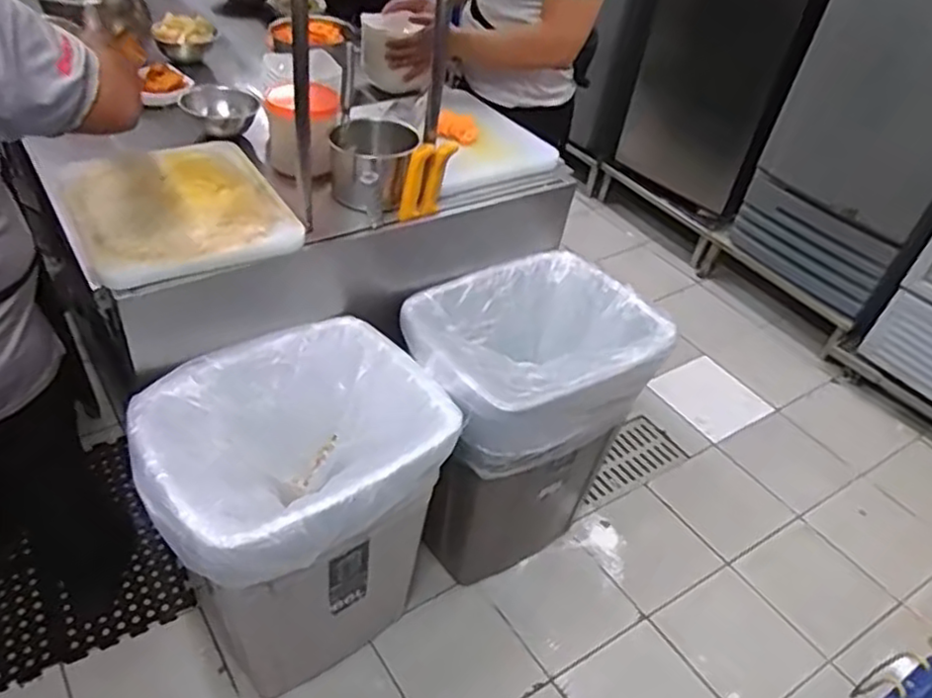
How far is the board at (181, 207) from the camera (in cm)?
122.7
